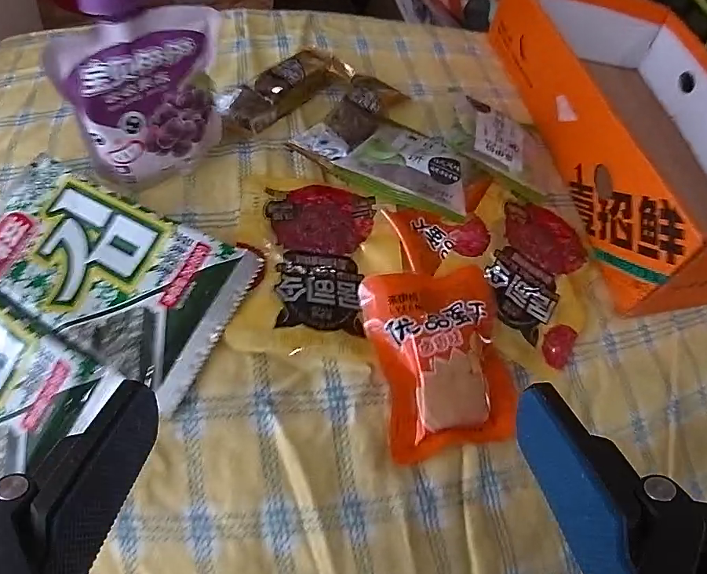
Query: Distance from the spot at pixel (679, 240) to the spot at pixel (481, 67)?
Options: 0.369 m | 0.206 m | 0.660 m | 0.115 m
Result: 0.206 m
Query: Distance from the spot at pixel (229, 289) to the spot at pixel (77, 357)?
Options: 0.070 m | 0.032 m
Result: 0.070 m
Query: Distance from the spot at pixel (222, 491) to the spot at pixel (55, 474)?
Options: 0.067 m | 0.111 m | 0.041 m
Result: 0.111 m
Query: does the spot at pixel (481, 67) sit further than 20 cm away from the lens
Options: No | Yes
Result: Yes
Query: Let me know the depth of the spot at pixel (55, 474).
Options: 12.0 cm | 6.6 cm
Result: 6.6 cm
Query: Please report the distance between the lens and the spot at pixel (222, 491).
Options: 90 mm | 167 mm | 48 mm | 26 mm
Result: 167 mm
